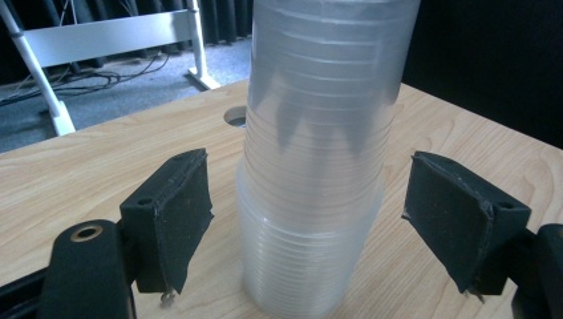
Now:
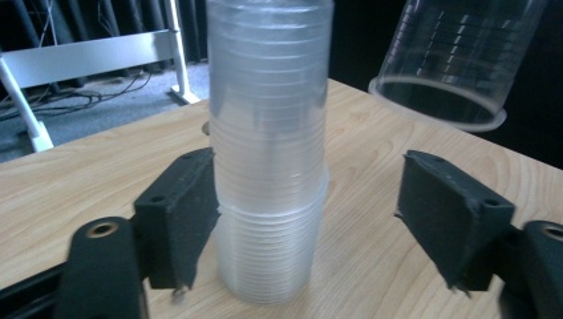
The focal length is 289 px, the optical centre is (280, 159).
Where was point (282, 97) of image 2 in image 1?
[347, 96]
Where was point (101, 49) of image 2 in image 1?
[120, 29]
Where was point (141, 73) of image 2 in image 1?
[159, 54]
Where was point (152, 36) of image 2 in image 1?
[170, 16]
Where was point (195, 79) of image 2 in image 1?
[213, 61]
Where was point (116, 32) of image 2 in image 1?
[134, 11]
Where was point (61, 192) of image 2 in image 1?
[77, 182]
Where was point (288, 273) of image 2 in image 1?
[326, 293]
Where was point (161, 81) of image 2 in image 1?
[179, 63]
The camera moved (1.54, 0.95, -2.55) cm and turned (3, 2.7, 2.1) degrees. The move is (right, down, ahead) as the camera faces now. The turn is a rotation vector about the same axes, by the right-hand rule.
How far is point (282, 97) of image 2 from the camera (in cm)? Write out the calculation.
Same point in image 1: (347, 96)
Lens distortion: small
Without the rotation = (347, 96) rotated by (-3, -2.7, -2.1) degrees = (330, 110)
Disparity in x = 330 - 282 = 48 px
Pixels from centre = 330 - 280 = 50 px
Depth = (focal length * move right - pixels from centre * move ahead) / disparity = (289 * 1.54 - 50 * (-2.55)) / 48 = (445.06 - (-127.5)) / 48 = 572.56 / 48 = 11.9 cm
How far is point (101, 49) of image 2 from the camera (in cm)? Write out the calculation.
Same point in image 1: (120, 29)
Lens distortion: small
Without the rotation = (120, 29) rotated by (-3, -2.7, -2.1) degrees = (101, 50)
Disparity in y = 50 - 49 = 1 px, too small to triangulate
Depth ≈ 134.6 cm
